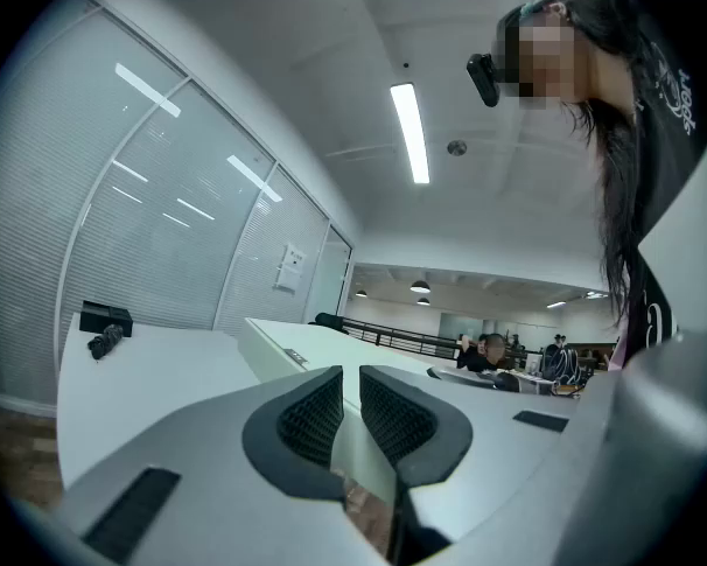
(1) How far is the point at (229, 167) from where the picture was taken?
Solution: Approx. 993 millimetres
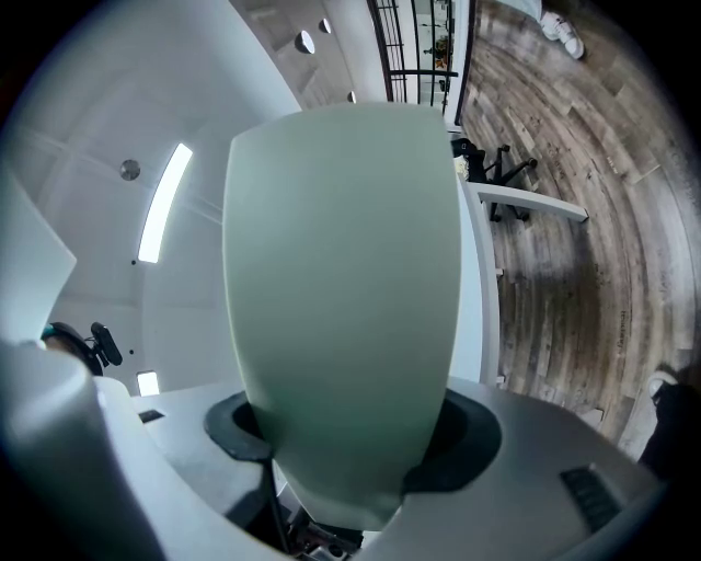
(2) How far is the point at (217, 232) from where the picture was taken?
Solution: Approx. 1879 millimetres
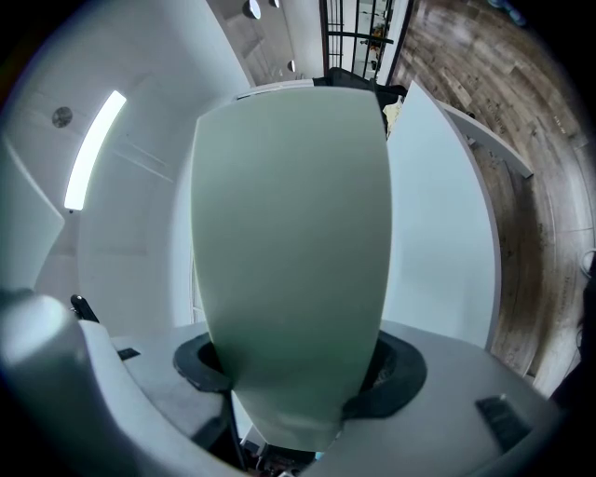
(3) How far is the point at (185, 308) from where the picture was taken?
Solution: Approx. 1295 millimetres
